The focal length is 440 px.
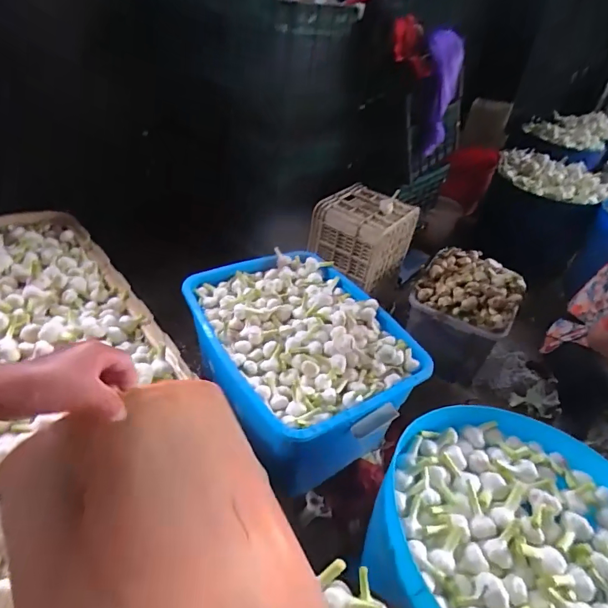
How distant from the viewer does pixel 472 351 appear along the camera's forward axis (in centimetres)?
159.1

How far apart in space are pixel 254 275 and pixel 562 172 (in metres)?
1.662

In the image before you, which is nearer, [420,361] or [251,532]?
[251,532]

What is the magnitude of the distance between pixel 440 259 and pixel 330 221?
0.473 metres

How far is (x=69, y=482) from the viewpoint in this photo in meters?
0.414

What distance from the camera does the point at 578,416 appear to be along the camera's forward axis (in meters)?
1.527

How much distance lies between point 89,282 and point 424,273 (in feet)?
4.092

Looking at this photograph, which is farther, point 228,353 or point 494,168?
point 494,168

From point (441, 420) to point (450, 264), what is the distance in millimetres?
823

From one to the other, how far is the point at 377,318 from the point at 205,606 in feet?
3.348

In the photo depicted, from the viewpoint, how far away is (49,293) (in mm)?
1410

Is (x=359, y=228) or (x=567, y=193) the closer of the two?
(x=359, y=228)

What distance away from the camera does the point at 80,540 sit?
0.390 meters

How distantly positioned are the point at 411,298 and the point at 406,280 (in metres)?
0.576

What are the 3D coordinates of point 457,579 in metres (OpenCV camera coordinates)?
(0.284, 0.508, 0.803)

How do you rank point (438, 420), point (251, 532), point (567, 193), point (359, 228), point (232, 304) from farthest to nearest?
point (567, 193), point (359, 228), point (232, 304), point (438, 420), point (251, 532)

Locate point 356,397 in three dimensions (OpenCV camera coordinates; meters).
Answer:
(0.126, 0.225, 1.050)

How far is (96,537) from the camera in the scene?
385 mm

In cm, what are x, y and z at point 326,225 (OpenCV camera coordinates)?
(8.3, -29.0, 160.7)

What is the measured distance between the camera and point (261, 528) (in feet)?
1.442

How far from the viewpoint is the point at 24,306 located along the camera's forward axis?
1321mm

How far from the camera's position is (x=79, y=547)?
1.282 ft

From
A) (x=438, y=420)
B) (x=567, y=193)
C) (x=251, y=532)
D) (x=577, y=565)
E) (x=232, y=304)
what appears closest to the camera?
(x=251, y=532)
